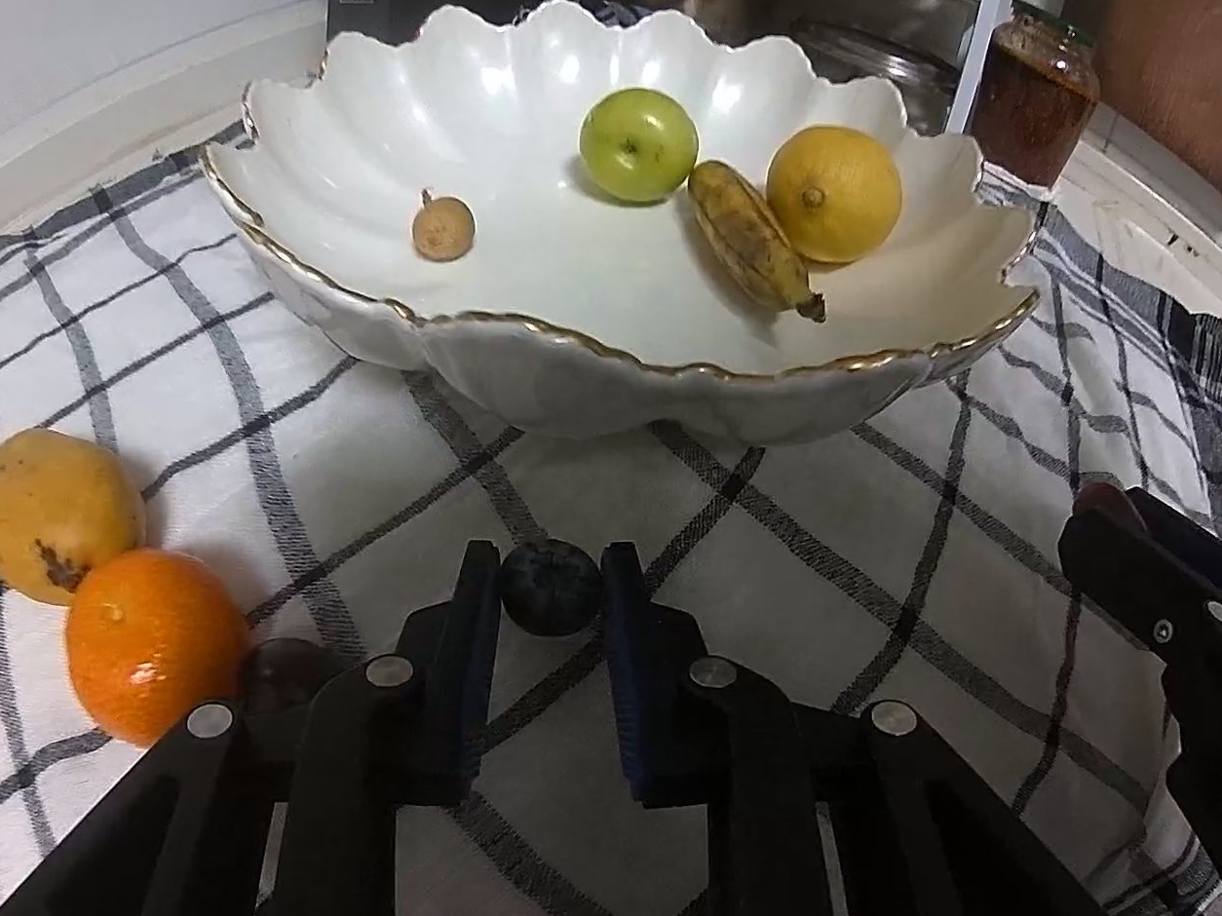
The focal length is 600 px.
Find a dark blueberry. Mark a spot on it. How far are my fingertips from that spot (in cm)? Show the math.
Where the fingertips would meet: pixel (548, 564), depth ~ 13.1 cm
Dark blueberry: pixel (550, 587), depth ~ 11.6 cm
Ahead = object depth - fingertip depth = 11.6 - 13.1 = -1.5 cm
Right of the fingertips ~ 0.0 cm
Down from the fingertips ~ 0.1 cm
Straight-line distance = sqrt(ahead**2 + right**2 + down**2) = sqrt((-1.5)**2 + 0.0**2 + 0.1**2) = 1.5 cm
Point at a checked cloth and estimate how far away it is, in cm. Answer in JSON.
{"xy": [362, 448], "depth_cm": 16.5}
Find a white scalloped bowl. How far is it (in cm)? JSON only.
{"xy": [626, 370], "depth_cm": 9.7}
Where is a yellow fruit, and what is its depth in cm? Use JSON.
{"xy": [60, 514], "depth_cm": 10.6}
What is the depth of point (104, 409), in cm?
17.1
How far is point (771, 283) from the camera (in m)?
0.172
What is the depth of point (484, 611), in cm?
9.7
